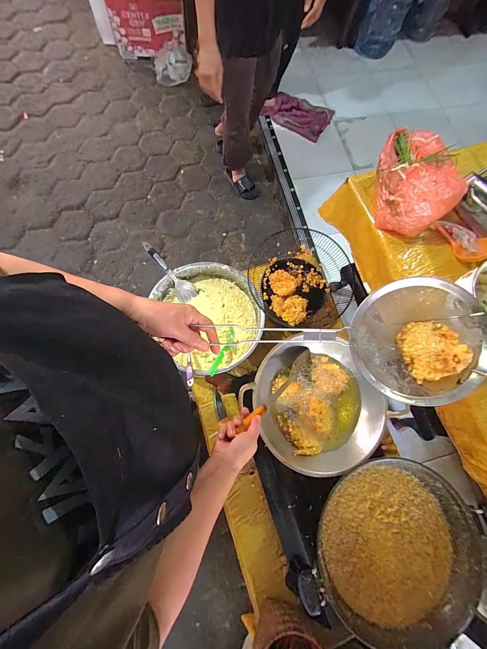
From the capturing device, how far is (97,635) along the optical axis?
15.8cm

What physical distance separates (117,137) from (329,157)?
129.1 cm

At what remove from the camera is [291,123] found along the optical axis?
1635mm

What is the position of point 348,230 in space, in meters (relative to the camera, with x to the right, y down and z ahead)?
(0.337, -0.301, 0.851)

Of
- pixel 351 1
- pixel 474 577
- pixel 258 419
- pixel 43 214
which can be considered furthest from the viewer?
pixel 351 1

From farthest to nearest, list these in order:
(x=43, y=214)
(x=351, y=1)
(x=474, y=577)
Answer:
(x=351, y=1), (x=43, y=214), (x=474, y=577)

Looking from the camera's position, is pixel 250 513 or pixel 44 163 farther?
pixel 44 163

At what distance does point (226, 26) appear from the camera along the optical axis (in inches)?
36.34

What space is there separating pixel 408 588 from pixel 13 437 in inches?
37.24

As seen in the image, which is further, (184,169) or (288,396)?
(184,169)

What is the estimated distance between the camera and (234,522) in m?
0.83

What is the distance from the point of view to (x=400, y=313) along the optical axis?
488mm

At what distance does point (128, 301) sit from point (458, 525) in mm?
946

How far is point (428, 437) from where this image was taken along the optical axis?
101.9cm

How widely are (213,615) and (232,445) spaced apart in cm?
103.8

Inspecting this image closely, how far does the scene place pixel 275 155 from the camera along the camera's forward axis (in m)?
1.61

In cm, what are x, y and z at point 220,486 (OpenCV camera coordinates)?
(-3.6, 25.8, 42.3)

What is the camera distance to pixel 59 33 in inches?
71.58

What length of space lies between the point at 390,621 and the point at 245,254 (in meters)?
1.40

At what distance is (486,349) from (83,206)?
181.6 cm

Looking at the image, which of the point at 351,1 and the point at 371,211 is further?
the point at 351,1

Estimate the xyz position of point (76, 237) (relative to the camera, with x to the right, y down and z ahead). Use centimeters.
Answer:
(-90.8, -47.6, 144.6)

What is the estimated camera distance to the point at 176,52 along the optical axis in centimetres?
167.3
